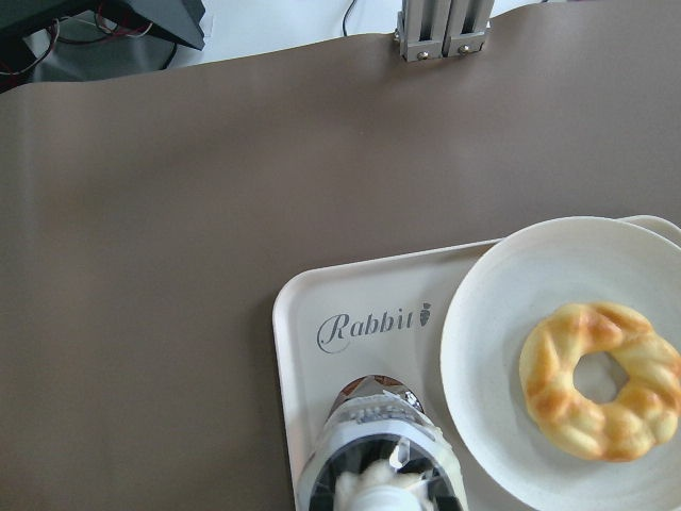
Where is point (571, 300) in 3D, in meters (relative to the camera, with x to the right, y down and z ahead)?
(0.165, 0.034, 0.352)

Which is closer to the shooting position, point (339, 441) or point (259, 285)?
point (339, 441)

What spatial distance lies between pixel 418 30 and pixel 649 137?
0.20 m

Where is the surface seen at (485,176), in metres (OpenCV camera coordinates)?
(0.112, -0.060, 0.382)

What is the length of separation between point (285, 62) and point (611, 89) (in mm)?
263

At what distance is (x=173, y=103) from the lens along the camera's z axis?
41.7cm

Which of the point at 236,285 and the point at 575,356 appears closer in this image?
the point at 575,356

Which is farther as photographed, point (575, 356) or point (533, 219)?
point (533, 219)

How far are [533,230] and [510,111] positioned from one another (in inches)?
4.25

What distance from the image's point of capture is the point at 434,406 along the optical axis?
352 mm

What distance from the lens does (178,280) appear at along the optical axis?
0.39m

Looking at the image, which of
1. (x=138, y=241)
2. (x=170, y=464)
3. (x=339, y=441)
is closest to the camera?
(x=339, y=441)

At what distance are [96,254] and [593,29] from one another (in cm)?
44.1

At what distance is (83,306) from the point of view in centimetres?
39.0

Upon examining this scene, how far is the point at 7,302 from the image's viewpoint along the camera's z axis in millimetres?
396

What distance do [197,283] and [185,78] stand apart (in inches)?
7.01

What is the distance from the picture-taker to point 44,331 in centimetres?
38.9

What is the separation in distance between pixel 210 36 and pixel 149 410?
1.304 feet

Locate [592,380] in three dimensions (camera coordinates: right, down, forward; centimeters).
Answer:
(17.3, 8.8, 34.1)

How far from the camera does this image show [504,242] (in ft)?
1.12

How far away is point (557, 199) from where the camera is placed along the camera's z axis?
37.3 cm

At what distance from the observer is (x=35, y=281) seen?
15.66 inches

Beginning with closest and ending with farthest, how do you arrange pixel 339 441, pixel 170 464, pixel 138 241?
pixel 339 441 < pixel 170 464 < pixel 138 241
